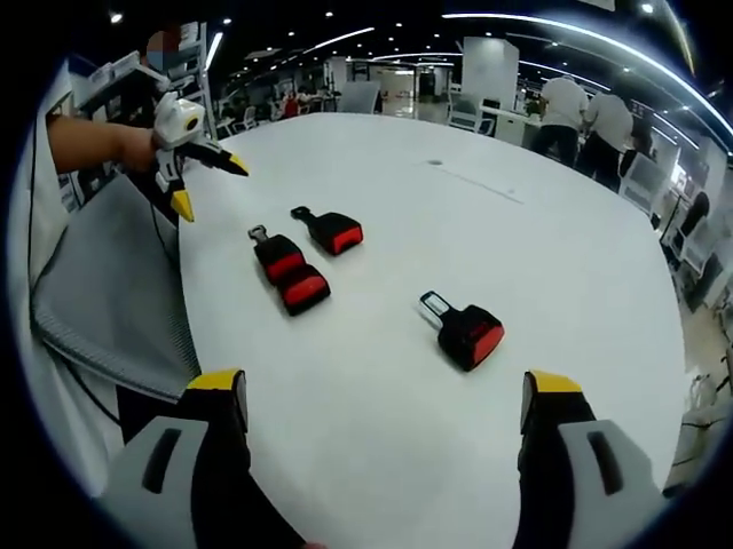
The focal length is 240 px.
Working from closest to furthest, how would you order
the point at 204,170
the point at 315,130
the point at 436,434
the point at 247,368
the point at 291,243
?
the point at 436,434 < the point at 247,368 < the point at 291,243 < the point at 204,170 < the point at 315,130

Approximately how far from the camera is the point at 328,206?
432mm

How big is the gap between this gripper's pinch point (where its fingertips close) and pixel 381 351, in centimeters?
9.6

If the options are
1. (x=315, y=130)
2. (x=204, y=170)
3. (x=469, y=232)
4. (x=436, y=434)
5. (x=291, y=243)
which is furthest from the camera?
(x=315, y=130)

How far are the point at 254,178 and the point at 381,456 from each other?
66.7 centimetres

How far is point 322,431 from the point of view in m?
0.16

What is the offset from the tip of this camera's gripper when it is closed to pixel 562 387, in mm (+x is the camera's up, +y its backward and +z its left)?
(14, 56, -75)

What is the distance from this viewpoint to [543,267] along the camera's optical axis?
30.9 centimetres

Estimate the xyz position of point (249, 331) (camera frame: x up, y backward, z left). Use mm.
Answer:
(-62, -234, 134)

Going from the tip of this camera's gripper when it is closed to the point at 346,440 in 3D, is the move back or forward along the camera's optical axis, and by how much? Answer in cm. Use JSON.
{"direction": "forward", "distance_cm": 3.3}

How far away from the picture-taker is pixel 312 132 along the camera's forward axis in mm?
940

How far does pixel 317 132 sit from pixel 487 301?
1008 millimetres

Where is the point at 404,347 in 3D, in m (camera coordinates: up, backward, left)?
(-0.070, -0.224, -0.031)

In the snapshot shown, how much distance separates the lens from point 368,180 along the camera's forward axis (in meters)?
0.53

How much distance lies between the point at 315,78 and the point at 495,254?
555.4cm

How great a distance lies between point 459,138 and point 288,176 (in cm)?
65.7

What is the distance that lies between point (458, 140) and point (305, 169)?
584 millimetres

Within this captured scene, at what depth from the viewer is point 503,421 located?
16.1cm

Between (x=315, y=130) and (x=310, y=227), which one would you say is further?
(x=315, y=130)

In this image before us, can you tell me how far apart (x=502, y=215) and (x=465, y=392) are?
37.0 cm

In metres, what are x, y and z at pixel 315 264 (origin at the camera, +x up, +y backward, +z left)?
(0.012, -0.312, 0.075)

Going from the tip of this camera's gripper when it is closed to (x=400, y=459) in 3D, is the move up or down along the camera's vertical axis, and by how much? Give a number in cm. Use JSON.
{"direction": "down", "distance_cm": 8.2}

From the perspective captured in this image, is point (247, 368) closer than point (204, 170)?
Yes

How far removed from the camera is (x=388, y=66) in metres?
3.70

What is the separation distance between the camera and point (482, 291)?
0.28 m

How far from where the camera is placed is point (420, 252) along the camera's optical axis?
0.33 metres

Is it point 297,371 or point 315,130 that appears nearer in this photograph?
point 297,371
